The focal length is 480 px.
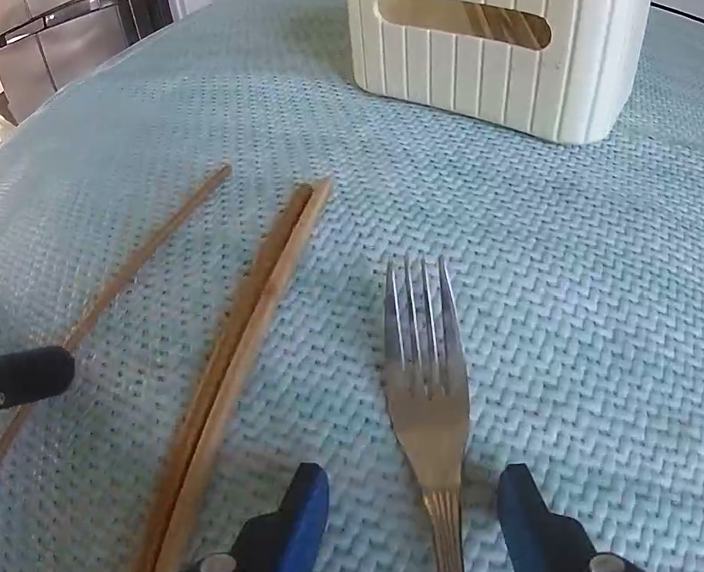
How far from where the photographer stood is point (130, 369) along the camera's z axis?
6.10 inches

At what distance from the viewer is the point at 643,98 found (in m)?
0.263

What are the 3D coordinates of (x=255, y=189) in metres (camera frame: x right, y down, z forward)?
(-0.046, -0.046, 0.217)

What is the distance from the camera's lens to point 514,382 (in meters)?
0.135

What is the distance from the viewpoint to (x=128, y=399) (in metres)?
0.146

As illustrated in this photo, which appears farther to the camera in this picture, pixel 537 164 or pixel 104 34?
pixel 104 34

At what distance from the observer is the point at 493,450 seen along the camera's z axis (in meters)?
0.122

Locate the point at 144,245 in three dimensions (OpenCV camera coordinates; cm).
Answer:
(-9.5, -2.0, 20.3)

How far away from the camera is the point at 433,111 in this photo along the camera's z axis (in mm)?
255

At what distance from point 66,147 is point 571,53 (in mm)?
338

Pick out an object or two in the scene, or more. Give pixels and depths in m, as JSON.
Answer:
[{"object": "metal fork", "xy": [427, 385], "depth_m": 0.136}, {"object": "worktop", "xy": [688, 316], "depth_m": 0.142}, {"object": "cream ribbed utensil holder", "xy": [500, 26], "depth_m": 0.195}]

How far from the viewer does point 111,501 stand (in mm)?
121

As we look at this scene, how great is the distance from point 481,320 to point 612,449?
5.9cm

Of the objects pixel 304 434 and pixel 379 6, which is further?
pixel 379 6

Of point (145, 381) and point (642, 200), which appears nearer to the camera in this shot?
point (145, 381)

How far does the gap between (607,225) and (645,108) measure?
146mm

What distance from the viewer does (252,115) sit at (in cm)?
27.5

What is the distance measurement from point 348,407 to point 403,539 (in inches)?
1.68
